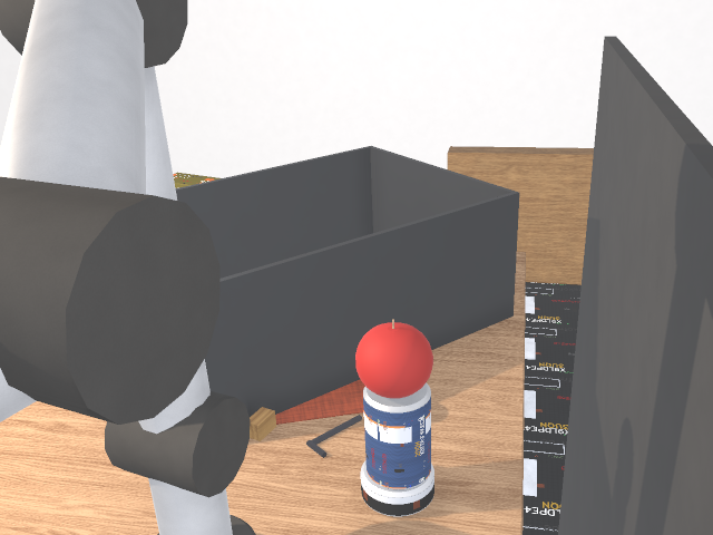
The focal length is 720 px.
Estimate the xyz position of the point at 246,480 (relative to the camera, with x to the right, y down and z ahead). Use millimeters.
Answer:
(-133, 258, 876)

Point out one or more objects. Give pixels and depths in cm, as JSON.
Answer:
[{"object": "block", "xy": [262, 424], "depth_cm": 93.9}, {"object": "hex key", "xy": [330, 434], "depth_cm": 94.3}, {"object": "can", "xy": [398, 438], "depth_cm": 76.6}]

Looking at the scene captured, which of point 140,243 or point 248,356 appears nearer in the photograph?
point 140,243

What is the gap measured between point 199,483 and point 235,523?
0.525ft

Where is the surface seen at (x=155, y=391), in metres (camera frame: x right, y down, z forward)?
(-0.081, 0.050, 0.291)

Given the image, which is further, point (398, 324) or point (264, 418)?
point (264, 418)

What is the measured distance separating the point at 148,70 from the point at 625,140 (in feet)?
2.239

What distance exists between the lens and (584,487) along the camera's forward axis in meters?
1.255

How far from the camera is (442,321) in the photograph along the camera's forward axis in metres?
1.131

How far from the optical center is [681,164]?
634 millimetres

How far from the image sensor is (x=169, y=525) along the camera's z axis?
2.213 ft

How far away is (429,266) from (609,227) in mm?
279

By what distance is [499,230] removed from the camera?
1.140 meters

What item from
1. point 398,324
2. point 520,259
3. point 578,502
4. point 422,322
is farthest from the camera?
point 520,259

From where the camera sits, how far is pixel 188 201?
1247 mm

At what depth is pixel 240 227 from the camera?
52.01 inches

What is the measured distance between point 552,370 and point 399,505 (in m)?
2.122

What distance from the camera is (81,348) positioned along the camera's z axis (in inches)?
9.88
